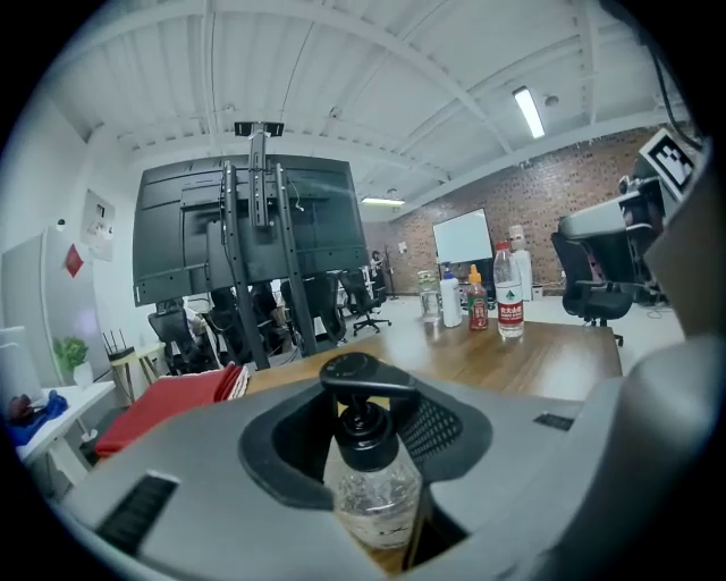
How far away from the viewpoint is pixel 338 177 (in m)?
0.973

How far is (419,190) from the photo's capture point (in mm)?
4405

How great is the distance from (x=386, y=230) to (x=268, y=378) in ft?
18.759

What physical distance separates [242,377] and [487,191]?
459.0cm

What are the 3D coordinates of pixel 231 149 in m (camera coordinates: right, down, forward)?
(-1.838, -1.930, 1.660)

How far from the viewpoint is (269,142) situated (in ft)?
5.462

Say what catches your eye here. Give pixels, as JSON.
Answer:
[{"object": "pump bottle", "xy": [365, 487]}]

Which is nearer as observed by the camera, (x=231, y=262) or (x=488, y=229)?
(x=231, y=262)

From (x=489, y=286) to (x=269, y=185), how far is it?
151.22 inches

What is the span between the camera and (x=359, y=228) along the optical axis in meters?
1.023

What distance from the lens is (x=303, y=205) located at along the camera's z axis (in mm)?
834

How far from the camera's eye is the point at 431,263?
4614 millimetres

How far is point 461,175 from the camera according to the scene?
335.9cm

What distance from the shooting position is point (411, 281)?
536.0cm

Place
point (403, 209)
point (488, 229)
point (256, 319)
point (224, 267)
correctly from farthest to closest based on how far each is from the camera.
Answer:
1. point (403, 209)
2. point (488, 229)
3. point (256, 319)
4. point (224, 267)

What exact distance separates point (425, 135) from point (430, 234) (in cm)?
261.3

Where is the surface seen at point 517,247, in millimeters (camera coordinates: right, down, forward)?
(2876, -710, 2499)

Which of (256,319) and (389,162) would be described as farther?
(389,162)
